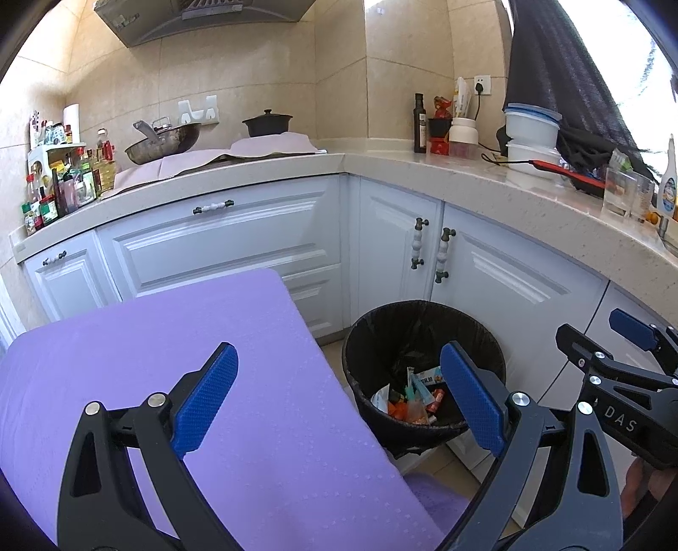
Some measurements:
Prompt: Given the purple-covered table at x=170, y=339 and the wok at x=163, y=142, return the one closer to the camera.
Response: The purple-covered table.

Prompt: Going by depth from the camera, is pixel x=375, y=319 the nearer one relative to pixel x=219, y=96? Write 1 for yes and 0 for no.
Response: 1

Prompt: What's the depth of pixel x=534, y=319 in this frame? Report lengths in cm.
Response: 32.8 centimetres.

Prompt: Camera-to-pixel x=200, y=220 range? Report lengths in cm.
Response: 64.5 centimetres.

